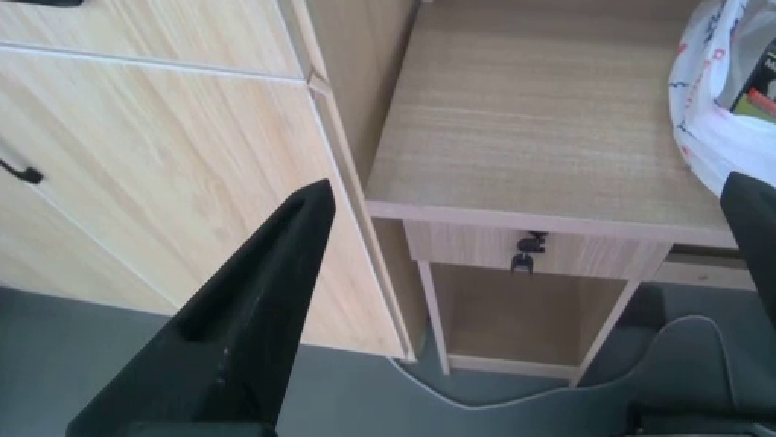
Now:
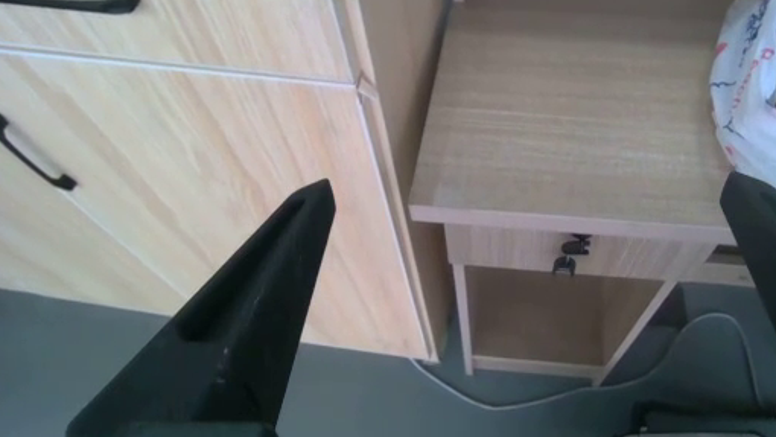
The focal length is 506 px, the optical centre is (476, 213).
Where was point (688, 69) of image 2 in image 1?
[651, 69]
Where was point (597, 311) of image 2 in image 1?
[573, 311]
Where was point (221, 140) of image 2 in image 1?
[181, 135]
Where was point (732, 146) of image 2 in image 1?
[686, 146]
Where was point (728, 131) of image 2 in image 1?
[681, 131]
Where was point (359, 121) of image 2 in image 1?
[313, 116]
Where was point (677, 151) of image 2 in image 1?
[634, 150]
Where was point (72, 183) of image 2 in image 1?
[38, 176]
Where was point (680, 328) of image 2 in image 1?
[658, 329]
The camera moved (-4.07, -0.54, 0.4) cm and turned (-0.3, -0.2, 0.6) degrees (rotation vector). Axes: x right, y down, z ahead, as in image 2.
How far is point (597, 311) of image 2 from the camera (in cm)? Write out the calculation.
Same point in image 1: (573, 311)
Lens distortion: small
With the camera's turn undone = (573, 311) rotated by (0.3, 0.2, -0.6) degrees = (576, 307)
Parallax in x = 576 - 597 = -21 px
Pixels from centre = 576 - 476 = 100 px
Depth = (focal length · move right - pixels from centre · move ahead) / parallax = (506 · (-4.07) - 100 · 0.4) / (-21) = (-2059.42 - 40) / (-21) = -2099.42 / (-21) = 100.0 cm
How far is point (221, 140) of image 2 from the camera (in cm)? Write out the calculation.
Same point in image 1: (181, 135)
Lens distortion: small
With the camera's turn undone = (181, 135) rotated by (0.3, 0.2, -0.6) degrees = (182, 136)
Parallax in x = 182 - 221 = -39 px
Pixels from centre = 182 - 476 = -294 px
Depth = (focal length · move right - pixels from centre · move ahead) / parallax = (506 · (-4.07) - (-294) · 0.4) / (-39) = (-2059.42 - (-117.6)) / (-39) = -1941.82 / (-39) = 49.8 cm
